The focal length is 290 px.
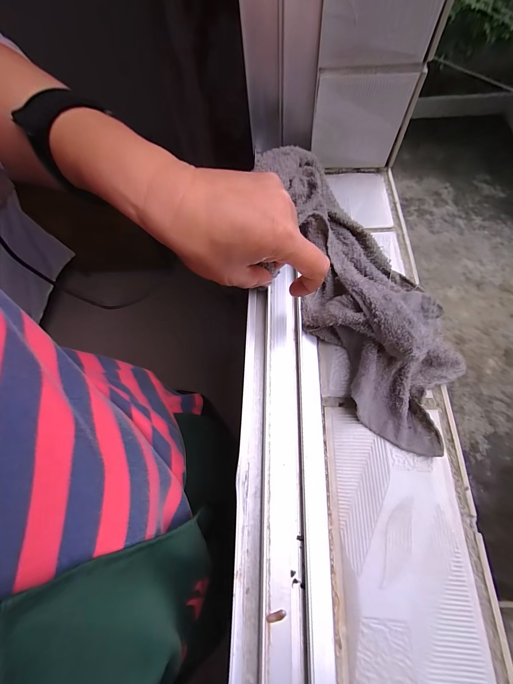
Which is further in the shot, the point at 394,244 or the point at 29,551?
the point at 394,244

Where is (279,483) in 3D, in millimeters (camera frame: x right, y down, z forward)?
(18, 110, 225)

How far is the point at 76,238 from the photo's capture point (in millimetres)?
1303

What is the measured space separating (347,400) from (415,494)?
8.8 cm

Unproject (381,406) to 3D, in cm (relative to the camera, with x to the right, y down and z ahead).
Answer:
(11.3, 5.8, 26.2)

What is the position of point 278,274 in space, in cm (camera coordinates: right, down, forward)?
(2.2, -6.8, 29.0)

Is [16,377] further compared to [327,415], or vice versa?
[327,415]

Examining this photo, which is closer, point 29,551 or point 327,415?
point 29,551

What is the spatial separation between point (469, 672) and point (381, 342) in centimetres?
22.5

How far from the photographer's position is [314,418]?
26.0 cm

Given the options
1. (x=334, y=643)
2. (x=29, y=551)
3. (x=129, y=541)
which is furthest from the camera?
(x=334, y=643)

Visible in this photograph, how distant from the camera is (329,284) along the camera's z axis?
0.294 m

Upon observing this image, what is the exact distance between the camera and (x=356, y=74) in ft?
0.963

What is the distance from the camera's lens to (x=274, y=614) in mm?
193

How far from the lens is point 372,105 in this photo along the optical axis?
316 mm

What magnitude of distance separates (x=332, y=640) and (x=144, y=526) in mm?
154

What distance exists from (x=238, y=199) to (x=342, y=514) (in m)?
0.248

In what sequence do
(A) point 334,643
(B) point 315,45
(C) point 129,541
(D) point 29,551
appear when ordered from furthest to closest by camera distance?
(B) point 315,45 → (A) point 334,643 → (C) point 129,541 → (D) point 29,551

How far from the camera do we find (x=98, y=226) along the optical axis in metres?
1.232

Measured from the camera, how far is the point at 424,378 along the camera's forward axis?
266 millimetres

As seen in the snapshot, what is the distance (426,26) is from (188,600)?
1.726ft

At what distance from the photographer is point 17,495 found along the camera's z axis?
133mm

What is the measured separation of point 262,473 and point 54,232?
1.509 meters
